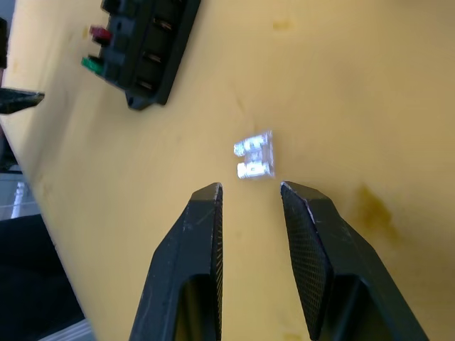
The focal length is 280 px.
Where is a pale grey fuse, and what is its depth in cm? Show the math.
Location: (255, 156)
Edge pixels: (252, 136), (255, 177)
Span in pixels = sqrt((255 - 252)**2 + (177 - 136)**2) = 41 px
Actual span ~ 1.8 cm
Depth = focal length * actual span / span in pixels = 280 * 1.8 / 41 = 12.3 cm
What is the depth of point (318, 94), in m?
0.101
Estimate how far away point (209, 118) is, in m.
0.138
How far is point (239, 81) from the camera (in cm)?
12.7
